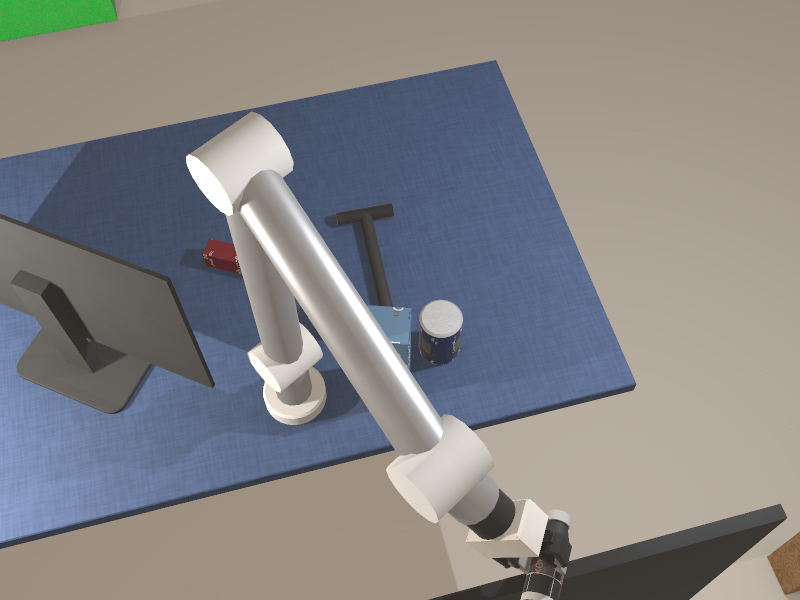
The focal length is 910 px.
Question: Judging from the image, how far is the can at 440,331 from the hammer at 371,244?
Answer: 0.28 meters

Question: From the camera, how far is the hammer at 371,244?
Answer: 1.72 meters

Question: How far is the can at 440,331 from where the picture was taken?
Answer: 1.53 meters

Question: Work out how far the monitor at 97,311 is from the camera's viewpoint.
Answer: 1.41 meters

Question: How far away does the spot at pixel 434,319 sit from the point where this was shot?
Answer: 1.54 meters

Question: What distance separates the spot at pixel 266,489 from the camera?
Answer: 2.47 meters

Question: Which is the more faraway one, the spot at pixel 641,456 or the spot at pixel 541,512?
Answer: the spot at pixel 641,456

Question: What's the camera depth reading for the spot at pixel 84,236?
Answer: 1.77 meters

